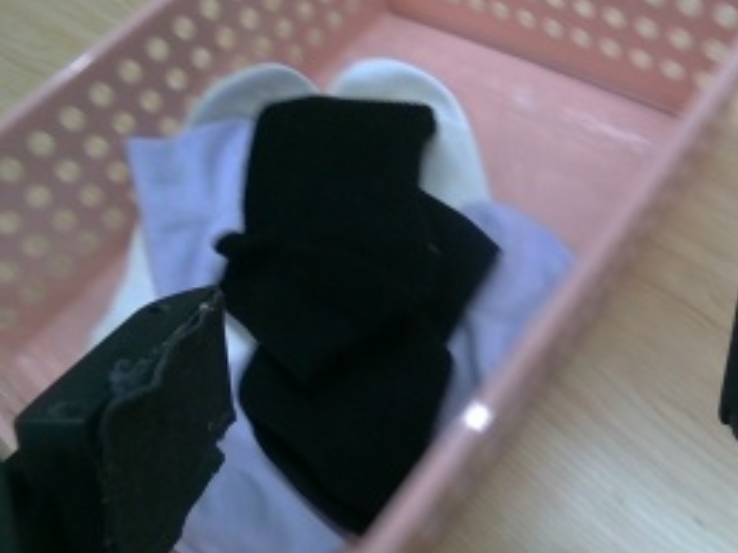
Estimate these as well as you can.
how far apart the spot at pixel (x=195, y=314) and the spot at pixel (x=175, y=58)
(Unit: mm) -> 215
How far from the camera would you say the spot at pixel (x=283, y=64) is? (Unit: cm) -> 31.3
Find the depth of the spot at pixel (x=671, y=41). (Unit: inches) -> 9.7
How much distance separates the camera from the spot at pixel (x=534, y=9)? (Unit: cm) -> 28.4
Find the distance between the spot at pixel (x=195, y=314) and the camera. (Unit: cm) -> 8.7
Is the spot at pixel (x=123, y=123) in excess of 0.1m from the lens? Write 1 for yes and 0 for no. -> 1
